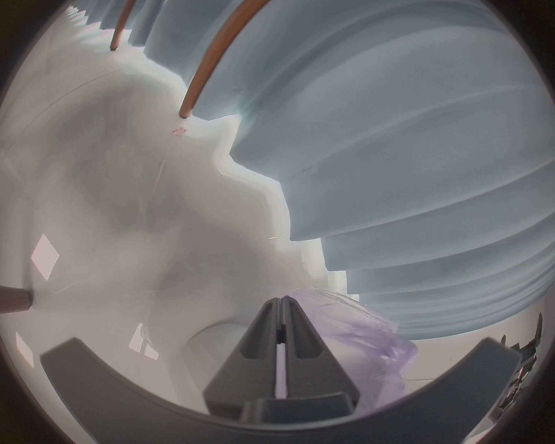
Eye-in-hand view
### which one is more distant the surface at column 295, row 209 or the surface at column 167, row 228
the surface at column 295, row 209

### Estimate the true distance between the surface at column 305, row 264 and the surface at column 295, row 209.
about 7.7 in

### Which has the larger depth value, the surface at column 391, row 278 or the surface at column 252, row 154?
the surface at column 391, row 278

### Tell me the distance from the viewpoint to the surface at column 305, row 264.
about 17.4 in

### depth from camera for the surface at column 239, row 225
about 11.8 in

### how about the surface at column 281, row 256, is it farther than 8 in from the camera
yes

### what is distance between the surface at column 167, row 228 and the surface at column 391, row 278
about 23.5 in

